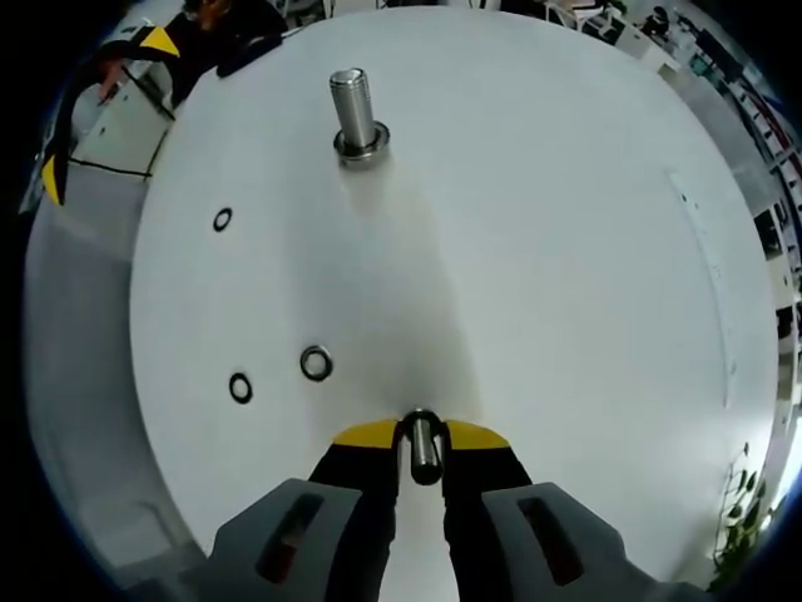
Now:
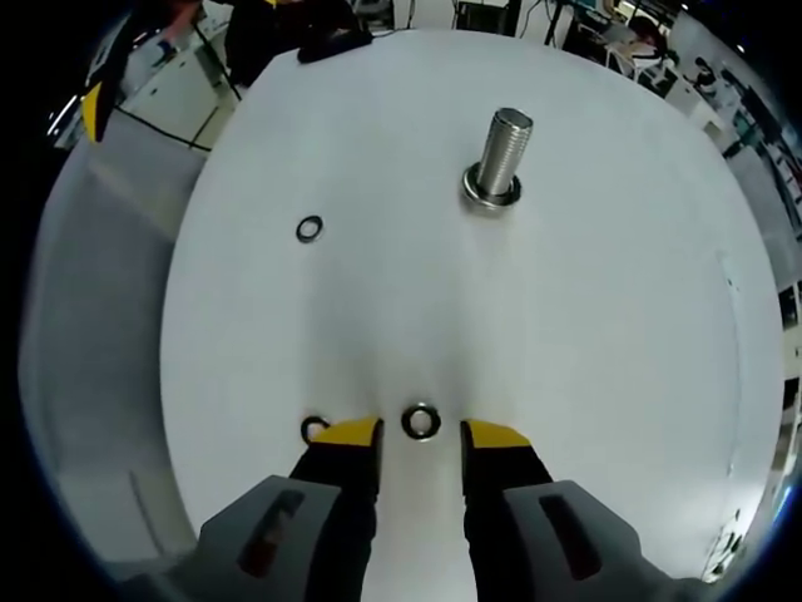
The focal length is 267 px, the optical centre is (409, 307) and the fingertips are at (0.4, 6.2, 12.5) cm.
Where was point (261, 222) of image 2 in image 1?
[190, 225]
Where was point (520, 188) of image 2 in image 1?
[387, 133]
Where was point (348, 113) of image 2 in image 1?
[258, 114]
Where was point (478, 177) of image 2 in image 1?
[342, 136]
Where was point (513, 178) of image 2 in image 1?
[378, 126]
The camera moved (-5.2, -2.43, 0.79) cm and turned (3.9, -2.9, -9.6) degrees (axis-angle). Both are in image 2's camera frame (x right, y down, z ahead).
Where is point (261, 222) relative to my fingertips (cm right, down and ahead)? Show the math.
Same point in image 1: (190, 225)
Lens distortion: too large to triangulate
Estimated depth: about 15.4 cm
Right of the camera: about -10.1 cm
Down from the camera: about -5.8 cm
From the fingertips = (right, down, depth) - fingertips = (-10.1, -5.8, 15.4) - (0.4, 6.2, 12.5) = (-10.5, -12.0, 2.9) cm
Is that point where the fingertips would close? no
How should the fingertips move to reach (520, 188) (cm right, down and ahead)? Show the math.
Same point in image 1: (387, 133)
Lens distortion: too large to triangulate
Estimated depth: about 13.5 cm
Right of the camera: about 6.5 cm
Down from the camera: about -7.0 cm
From the fingertips = (right, down, depth) - fingertips = (6.5, -7.0, 13.5) - (0.4, 6.2, 12.5) = (6.1, -13.2, 1.0) cm
Is that point where the fingertips would close? no
